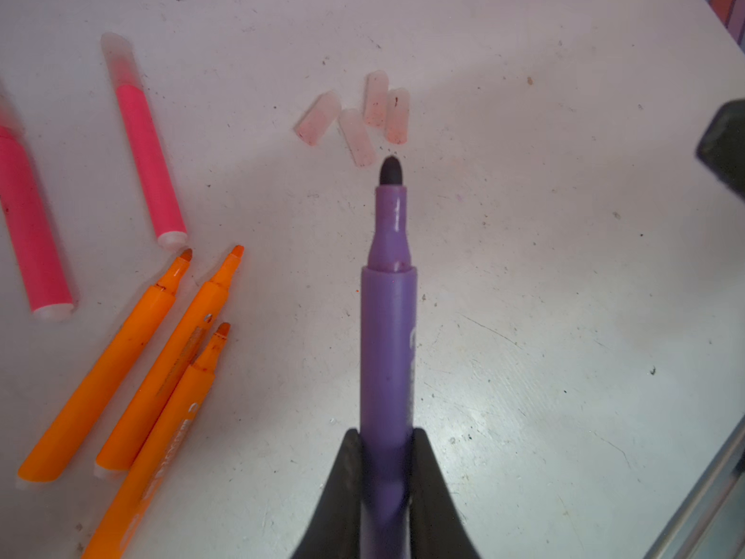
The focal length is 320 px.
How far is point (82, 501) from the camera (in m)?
0.156
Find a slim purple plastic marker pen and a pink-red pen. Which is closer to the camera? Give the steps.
Slim purple plastic marker pen: pixel (389, 276), depth ≈ 7.6 cm
Pink-red pen: pixel (117, 48), depth ≈ 20.7 cm
Compare the depths: 7.6 < 20.7
Closer to the camera: slim purple plastic marker pen
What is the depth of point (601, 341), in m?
0.248
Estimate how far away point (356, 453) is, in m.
0.080
